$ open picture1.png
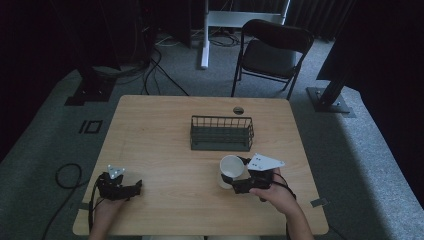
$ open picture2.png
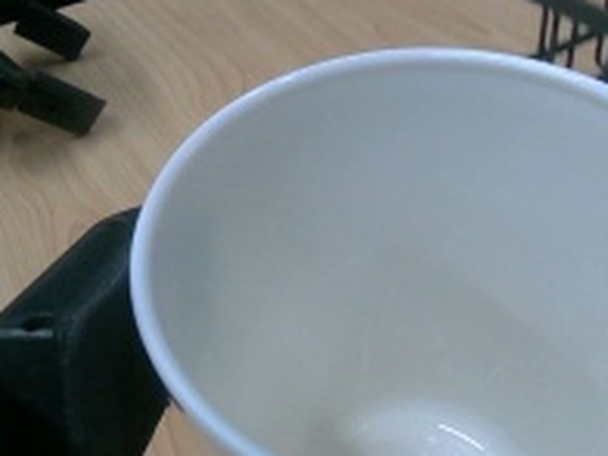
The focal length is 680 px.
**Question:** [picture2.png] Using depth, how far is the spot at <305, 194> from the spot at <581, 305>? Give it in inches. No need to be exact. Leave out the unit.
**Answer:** 2

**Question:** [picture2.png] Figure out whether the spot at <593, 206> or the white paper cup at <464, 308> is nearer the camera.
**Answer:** spot at <593, 206>

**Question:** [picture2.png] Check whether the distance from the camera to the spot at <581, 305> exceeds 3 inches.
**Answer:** yes

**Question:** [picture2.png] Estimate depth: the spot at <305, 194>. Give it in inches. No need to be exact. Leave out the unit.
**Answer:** 4

